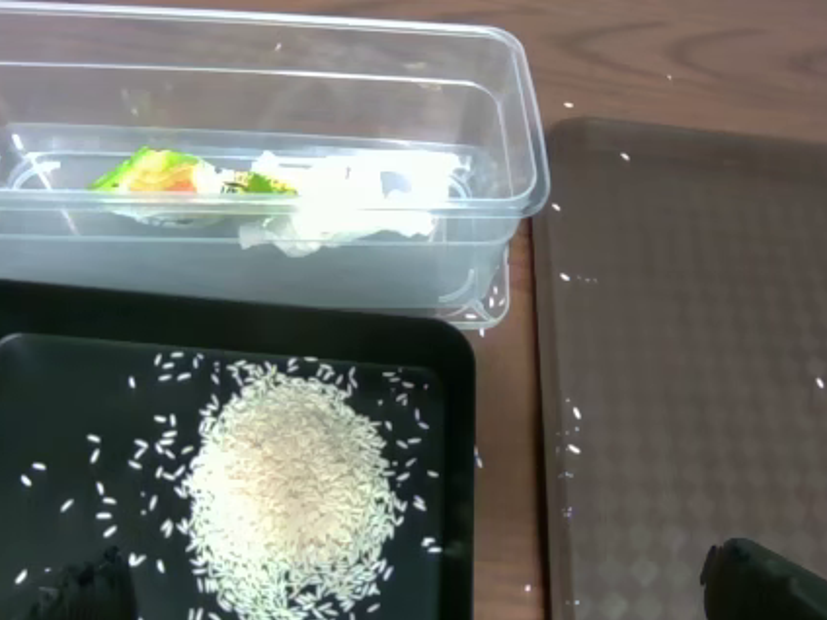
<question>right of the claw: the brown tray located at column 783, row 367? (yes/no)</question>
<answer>Yes.</answer>
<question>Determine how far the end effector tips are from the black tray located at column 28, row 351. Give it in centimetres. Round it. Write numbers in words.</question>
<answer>Thirty-three centimetres.</answer>
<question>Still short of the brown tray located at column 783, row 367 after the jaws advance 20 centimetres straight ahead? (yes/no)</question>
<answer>Yes.</answer>
